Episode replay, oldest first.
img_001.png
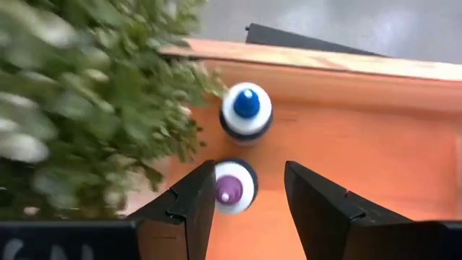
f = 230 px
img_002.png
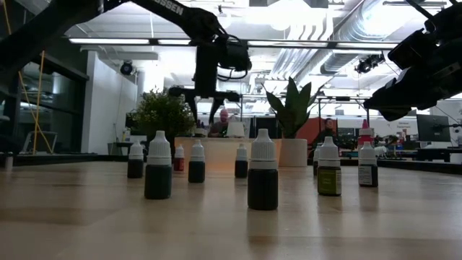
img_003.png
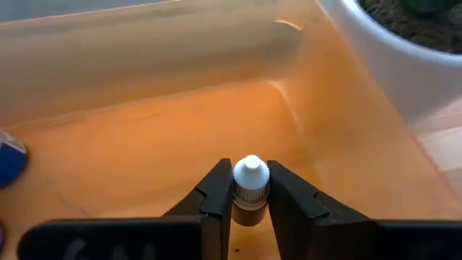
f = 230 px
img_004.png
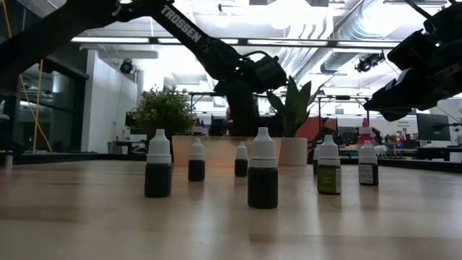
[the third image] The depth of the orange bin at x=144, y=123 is 15.9 cm.
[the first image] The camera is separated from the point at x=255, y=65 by 18.6 cm.
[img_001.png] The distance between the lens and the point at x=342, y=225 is 6.2 cm.
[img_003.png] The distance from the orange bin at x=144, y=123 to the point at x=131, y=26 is 6.1 cm.
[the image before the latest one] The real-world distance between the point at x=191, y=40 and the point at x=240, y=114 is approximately 6.0 cm.
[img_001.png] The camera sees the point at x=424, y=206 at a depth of 20.7 cm.
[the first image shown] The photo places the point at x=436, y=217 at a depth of 20.5 cm.
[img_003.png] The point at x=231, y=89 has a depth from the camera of 17.7 cm.
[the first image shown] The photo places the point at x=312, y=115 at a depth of 22.0 cm.
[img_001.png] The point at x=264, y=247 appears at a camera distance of 20.9 cm.
